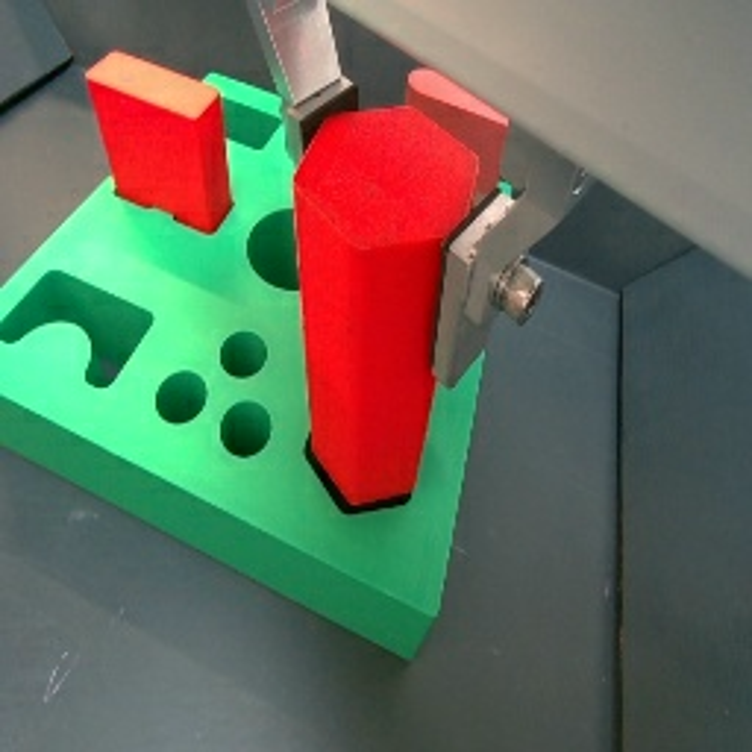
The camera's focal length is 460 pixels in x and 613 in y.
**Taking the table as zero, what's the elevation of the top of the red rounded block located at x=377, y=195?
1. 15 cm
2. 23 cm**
1. 15 cm

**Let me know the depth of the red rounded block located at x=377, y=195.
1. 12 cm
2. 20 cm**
1. 12 cm

